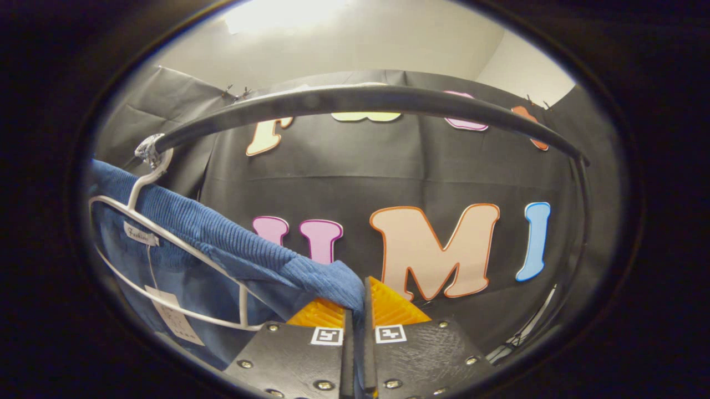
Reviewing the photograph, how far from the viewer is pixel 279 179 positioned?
20.02 inches

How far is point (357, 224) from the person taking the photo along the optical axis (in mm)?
438

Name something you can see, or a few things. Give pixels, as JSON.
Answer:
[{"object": "black rail", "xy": [360, 102]}, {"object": "white hanger", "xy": [166, 233]}, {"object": "paper tag", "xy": [175, 321]}]

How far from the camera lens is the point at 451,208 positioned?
40.2 cm

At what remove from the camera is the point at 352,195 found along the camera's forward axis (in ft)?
1.478

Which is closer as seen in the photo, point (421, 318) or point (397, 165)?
point (421, 318)

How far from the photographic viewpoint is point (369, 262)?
1.375ft

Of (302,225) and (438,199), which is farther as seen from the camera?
(302,225)

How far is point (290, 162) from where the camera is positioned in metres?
0.516

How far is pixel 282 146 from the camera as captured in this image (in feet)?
1.769

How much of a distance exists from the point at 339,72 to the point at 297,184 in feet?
2.293

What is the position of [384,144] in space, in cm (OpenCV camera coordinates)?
(8.1, -19.6, 48.2)

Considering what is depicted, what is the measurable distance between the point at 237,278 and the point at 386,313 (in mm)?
125

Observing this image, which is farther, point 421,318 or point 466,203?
point 466,203

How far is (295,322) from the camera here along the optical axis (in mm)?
74

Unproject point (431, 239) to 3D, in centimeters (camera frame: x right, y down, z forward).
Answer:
(17.8, 9.6, 38.4)

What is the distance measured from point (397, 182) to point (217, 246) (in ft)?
1.346

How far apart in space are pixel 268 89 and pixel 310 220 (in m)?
0.897
